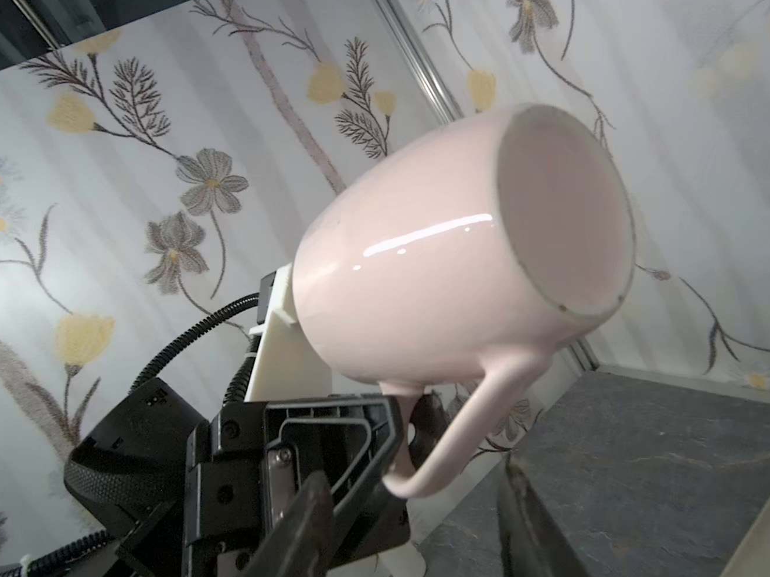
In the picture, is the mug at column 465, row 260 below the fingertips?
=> No.
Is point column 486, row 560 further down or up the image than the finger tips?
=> Point column 486, row 560 is further down in the image.
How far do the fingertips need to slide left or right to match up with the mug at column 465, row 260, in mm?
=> My estimate is 14 mm to the right.
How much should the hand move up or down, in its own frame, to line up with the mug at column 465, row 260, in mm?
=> Go 47 mm up.
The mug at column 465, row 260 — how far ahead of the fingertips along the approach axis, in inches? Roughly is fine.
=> Looks like 1 in.
